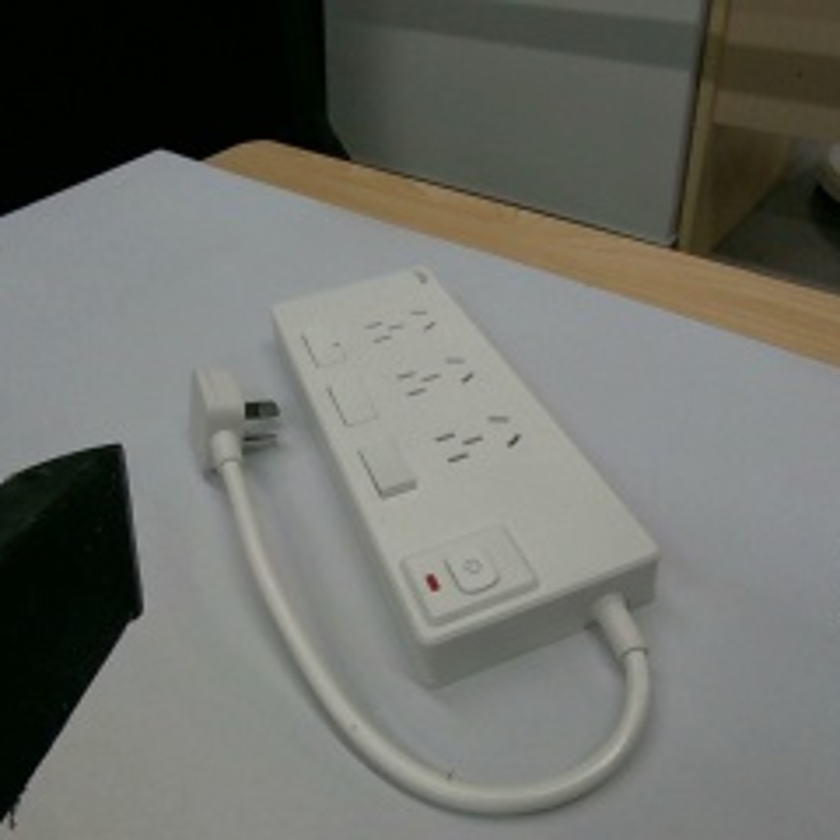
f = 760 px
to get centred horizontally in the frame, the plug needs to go right.
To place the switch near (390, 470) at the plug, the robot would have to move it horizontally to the left in the image.
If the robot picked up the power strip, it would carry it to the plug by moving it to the left in the frame.
